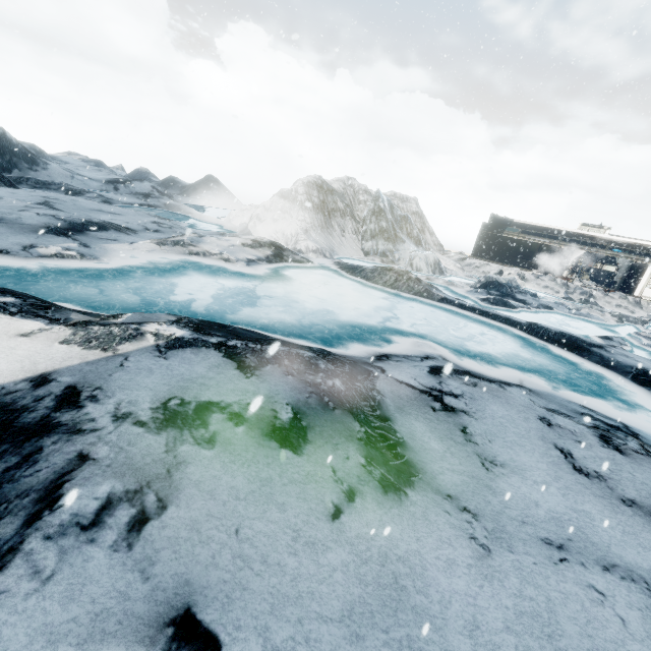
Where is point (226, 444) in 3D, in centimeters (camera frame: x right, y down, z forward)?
(-108, 130, 356)

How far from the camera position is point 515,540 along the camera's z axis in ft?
11.5

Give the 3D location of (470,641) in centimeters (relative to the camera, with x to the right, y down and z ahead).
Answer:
(111, 241, 249)

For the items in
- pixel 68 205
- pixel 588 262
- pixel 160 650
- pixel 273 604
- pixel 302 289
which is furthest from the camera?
pixel 588 262

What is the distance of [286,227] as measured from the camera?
72.4 ft

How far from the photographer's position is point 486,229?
3459 cm

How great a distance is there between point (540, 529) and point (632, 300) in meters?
30.7

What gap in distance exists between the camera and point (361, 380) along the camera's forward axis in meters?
5.63

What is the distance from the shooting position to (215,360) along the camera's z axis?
4750 millimetres

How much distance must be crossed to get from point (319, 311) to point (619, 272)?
30404 millimetres

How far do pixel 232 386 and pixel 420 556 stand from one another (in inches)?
112

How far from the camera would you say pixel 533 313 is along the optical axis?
58.3 ft

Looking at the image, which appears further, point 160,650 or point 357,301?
point 357,301

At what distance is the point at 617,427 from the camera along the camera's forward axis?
6410 mm

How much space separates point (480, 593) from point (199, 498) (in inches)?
103

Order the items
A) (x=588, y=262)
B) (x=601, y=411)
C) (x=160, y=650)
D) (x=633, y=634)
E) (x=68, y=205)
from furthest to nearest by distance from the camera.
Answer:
(x=588, y=262) → (x=68, y=205) → (x=601, y=411) → (x=633, y=634) → (x=160, y=650)

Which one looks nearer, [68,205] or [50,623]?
[50,623]

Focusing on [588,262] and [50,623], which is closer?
[50,623]

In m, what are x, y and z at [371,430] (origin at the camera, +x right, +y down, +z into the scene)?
(0.64, 1.45, 4.50)

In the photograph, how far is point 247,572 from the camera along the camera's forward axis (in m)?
2.54

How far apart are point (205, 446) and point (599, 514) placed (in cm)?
497

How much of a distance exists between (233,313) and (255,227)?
15.4 meters

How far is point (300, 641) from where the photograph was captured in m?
2.24
